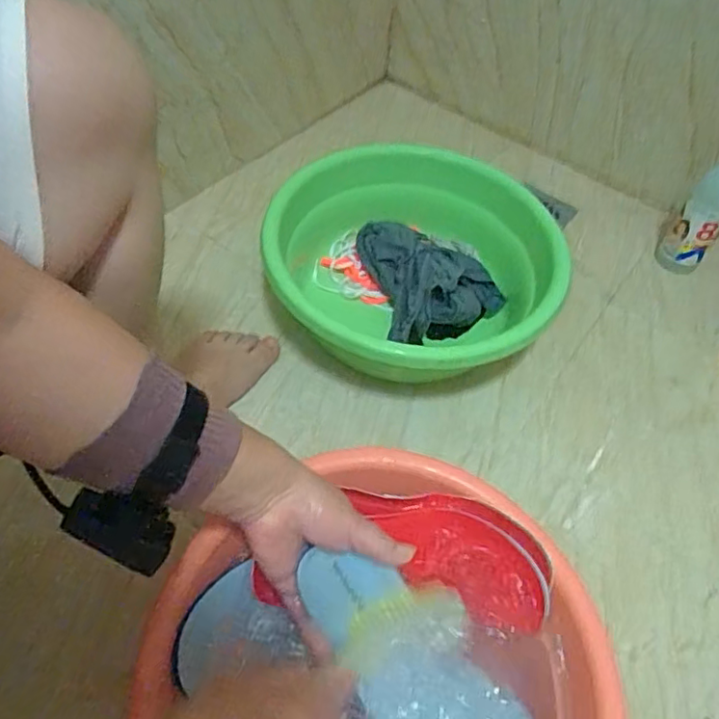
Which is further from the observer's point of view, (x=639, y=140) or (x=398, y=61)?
(x=398, y=61)

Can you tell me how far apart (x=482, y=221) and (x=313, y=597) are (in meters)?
0.54

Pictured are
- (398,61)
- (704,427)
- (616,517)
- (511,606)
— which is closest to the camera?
(511,606)

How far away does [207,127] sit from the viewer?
2.726 ft

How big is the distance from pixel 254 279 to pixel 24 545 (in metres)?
0.41

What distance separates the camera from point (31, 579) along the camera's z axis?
576mm

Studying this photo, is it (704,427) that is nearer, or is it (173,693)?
(173,693)

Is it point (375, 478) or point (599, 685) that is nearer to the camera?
point (599, 685)

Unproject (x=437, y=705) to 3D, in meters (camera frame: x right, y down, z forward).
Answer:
(0.058, 0.256, 0.468)

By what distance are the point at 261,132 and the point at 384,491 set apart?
65.0 centimetres

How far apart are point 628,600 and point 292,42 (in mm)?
885

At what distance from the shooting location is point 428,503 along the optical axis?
54.0cm

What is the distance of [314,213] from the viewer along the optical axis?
30.12 inches

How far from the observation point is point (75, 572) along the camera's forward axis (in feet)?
1.93

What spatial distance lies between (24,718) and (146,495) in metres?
0.30

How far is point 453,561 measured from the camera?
0.53 meters

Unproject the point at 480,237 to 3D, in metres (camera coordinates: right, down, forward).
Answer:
(0.168, -0.172, 0.815)

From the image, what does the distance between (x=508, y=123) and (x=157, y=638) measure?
0.99 m

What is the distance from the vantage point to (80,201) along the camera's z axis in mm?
334

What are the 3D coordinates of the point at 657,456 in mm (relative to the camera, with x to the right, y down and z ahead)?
(345, 109, 704)

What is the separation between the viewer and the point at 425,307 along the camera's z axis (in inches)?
29.48

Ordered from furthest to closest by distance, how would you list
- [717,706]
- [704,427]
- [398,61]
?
[398,61] → [704,427] → [717,706]

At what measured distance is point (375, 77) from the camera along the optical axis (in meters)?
1.10
